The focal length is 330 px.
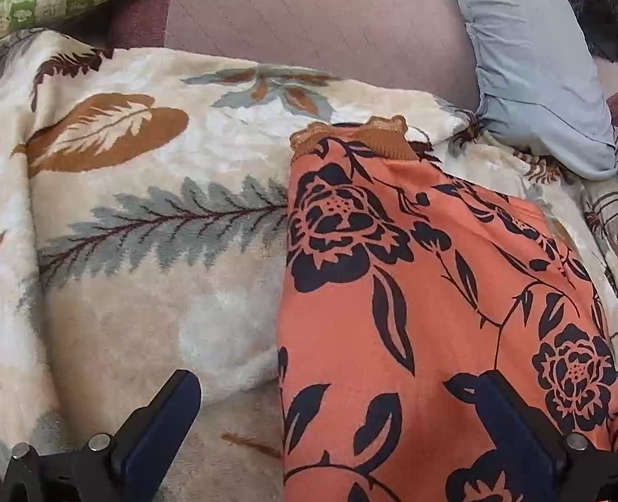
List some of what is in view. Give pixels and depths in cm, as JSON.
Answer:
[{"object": "cream leaf-patterned blanket", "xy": [125, 254], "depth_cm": 15.5}, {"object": "pink quilted cushion", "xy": [326, 16], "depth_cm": 33.9}, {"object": "light blue pillow", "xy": [522, 48], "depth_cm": 29.1}]

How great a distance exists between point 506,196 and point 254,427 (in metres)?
0.28

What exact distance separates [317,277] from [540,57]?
0.43 m

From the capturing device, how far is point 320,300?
0.386 ft

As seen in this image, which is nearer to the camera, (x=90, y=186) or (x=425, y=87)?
(x=90, y=186)

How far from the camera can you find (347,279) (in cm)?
11.8

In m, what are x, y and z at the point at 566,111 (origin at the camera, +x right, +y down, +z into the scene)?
(0.351, -0.207, 0.316)

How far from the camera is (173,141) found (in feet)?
0.71

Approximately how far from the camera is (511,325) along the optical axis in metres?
0.14

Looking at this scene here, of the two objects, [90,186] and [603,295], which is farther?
[603,295]

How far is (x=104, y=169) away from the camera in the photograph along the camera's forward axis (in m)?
0.18

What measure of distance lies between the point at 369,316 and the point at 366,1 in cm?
42.5

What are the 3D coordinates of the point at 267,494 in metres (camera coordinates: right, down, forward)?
(-0.020, 0.101, 0.107)

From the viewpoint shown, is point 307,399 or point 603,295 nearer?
point 307,399

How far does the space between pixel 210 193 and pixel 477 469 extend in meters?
0.20

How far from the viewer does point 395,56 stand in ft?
1.26

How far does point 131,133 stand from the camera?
0.695ft

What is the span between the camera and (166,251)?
164mm
